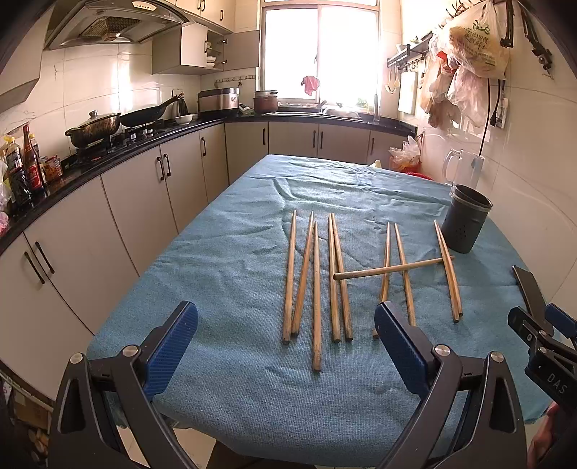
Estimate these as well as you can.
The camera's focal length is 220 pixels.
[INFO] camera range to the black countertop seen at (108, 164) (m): 0.629
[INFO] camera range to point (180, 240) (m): 0.305
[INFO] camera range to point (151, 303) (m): 0.211
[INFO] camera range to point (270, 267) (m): 0.271
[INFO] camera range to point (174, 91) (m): 1.461
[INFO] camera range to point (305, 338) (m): 0.192
